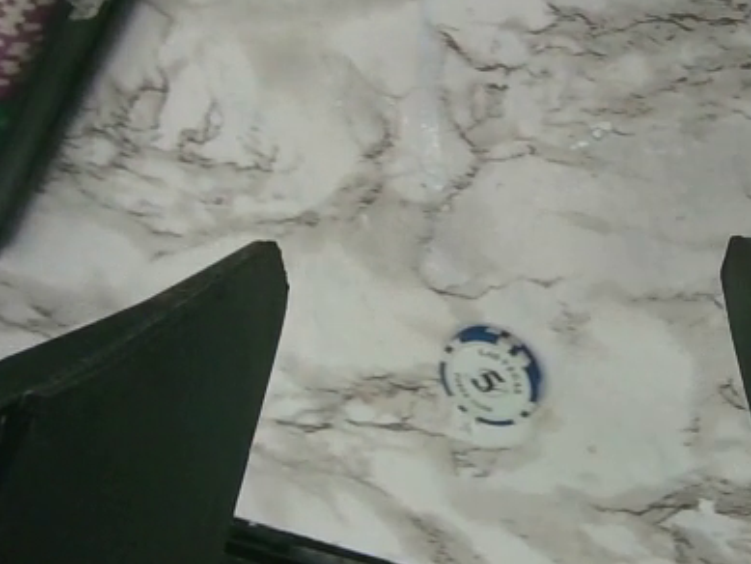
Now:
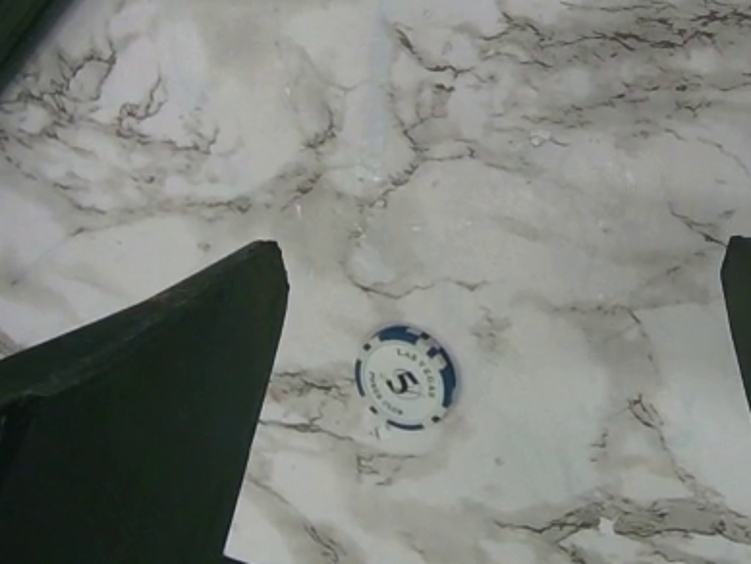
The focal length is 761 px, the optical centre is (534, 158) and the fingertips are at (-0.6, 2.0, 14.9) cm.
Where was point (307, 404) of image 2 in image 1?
[397, 405]
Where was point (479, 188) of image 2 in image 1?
[544, 185]
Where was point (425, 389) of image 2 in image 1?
[511, 386]
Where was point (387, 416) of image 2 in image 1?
[476, 413]
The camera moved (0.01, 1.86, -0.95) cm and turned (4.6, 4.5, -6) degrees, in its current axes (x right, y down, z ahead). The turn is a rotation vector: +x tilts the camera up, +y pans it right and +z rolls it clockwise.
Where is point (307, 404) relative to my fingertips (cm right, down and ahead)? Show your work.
Same point in image 1: (397, 405)
Lens distortion: small
Without the rotation = (397, 405) rotated by (-4.6, -4.5, 6) degrees = (299, 460)
Shift in y = 460 - 404 = 56 px
Pixels from centre = 460 - 158 = 302 px
Depth = (focal length * move down - pixels from centre * move ahead) / shift = (761 * 1.86 - 302 * (-0.95)) / 56 = (1415.46 - (-286.9)) / 56 = 1702.36 / 56 = 30.4 cm
Right of the camera = (x - centre x) * depth / focal length = (307 - 534) * 30.4 / 761 = -9.1 cm
Down from the camera = (y - centre y) * depth / focal length = (404 - 158) * 30.4 / 761 = 9.8 cm
From the fingertips = (right, down, depth) - fingertips = (-9.1, 9.8, 30.4) - (-0.6, 2.0, 14.9) = (-8.5, 7.8, 15.5) cm
Between the fingers? no
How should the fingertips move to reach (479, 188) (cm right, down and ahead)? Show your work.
Same point in image 1: (544, 185)
Lens distortion: small
Without the rotation = (544, 185) rotated by (-4.6, -4.5, 6) degrees = (478, 244)
Shift in y = 244 - 188 = 56 px
Pixels from centre = 244 - 158 = 86 px
Depth = (focal length * move down - pixels from centre * move ahead) / shift = (761 * 1.86 - 86 * (-0.95)) / 56 = (1415.46 - (-81.7)) / 56 = 1497.16 / 56 = 26.7 cm
Right of the camera = (x - centre x) * depth / focal length = (479 - 534) * 26.7 / 761 = -1.9 cm
Down from the camera = (y - centre y) * depth / focal length = (188 - 158) * 26.7 / 761 = 1.1 cm
From the fingertips = (right, down, depth) - fingertips = (-1.9, 1.1, 26.7) - (-0.6, 2.0, 14.9) = (-1.3, -0.9, 11.8) cm
Between the fingers? no
